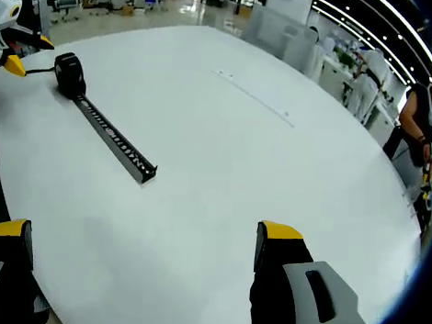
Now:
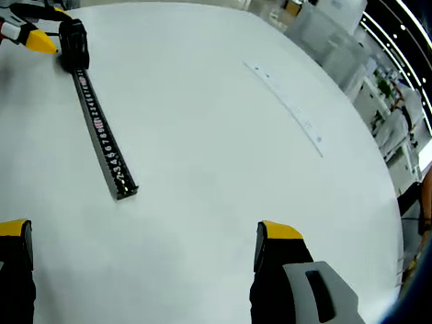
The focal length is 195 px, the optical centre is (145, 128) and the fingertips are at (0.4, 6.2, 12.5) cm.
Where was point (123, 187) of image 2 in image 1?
[144, 171]
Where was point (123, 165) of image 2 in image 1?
[140, 156]
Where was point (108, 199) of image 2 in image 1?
[133, 185]
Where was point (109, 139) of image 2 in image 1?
[123, 140]
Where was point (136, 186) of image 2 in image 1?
[154, 167]
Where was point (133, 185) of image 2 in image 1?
[152, 168]
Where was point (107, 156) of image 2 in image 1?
[125, 152]
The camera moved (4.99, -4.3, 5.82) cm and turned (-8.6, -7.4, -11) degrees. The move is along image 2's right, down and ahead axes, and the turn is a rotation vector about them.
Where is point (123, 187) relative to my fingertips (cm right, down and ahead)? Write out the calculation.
Match in image 1: (144, 171)
Lens distortion: small
Without the rotation = (144, 171) rotated by (8.6, 7.4, 11) degrees = (164, 143)
Disparity in y = 143 - 187 = -44 px
Pixels from centre = 143 - 128 = 15 px
Depth = (focal length * move down - pixels from centre * move ahead) / disparity = (195 * (-4.3) - 15 * 5.82) / (-44) = (-838.5 - 87.3) / (-44) = -925.8 / (-44) = 21.0 cm
Right of the camera ~ -2.5 cm
Down from the camera ~ 6.7 cm
From the fingertips = (right, down, depth) - fingertips = (-2.5, 6.7, 21.0) - (0.4, 6.2, 12.5) = (-2.9, 0.5, 8.5) cm
Between the fingers? no
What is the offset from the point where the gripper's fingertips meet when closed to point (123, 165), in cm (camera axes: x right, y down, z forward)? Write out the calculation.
Match in image 1: (140, 156)
Lens distortion: small
Without the rotation = (140, 156) rotated by (8.6, 7.4, 11) degrees = (163, 128)
Disparity in x = 163 - 123 = 40 px
Pixels from centre = 163 - 145 = 18 px
Depth = (focal length * move right - pixels from centre * move ahead) / disparity = (195 * 4.99 - 18 * 5.82) / 40 = (973.05 - 104.76) / 40 = 868.29 / 40 = 21.7 cm
Right of the camera = (x - centre x) * depth / focal length = (123 - 145) * 21.7 / 195 = -2.4 cm
Down from the camera = (y - centre y) * depth / focal length = (165 - 128) * 21.7 / 195 = 4.1 cm
From the fingertips = (right, down, depth) - fingertips = (-2.4, 4.1, 21.7) - (0.4, 6.2, 12.5) = (-2.8, -2.1, 9.2) cm
Between the fingers? no
